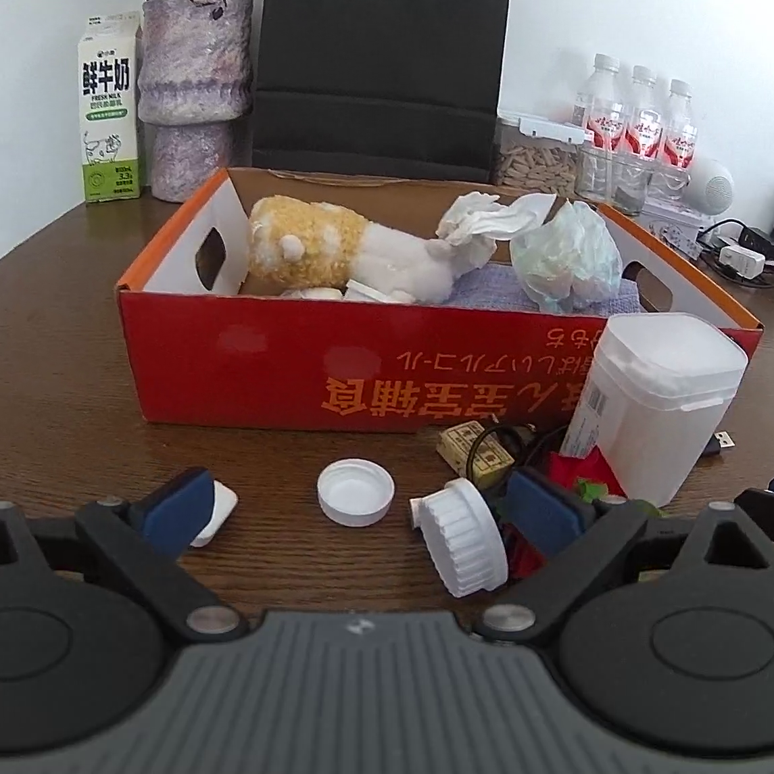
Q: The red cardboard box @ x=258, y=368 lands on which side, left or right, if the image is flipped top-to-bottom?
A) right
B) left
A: B
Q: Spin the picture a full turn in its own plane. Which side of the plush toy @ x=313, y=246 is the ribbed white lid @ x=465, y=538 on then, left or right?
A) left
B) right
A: B
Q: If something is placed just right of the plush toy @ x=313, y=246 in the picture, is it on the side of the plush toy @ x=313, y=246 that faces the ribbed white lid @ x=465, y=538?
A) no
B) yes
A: B
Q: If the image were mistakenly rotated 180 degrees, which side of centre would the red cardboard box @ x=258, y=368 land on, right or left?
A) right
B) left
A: A
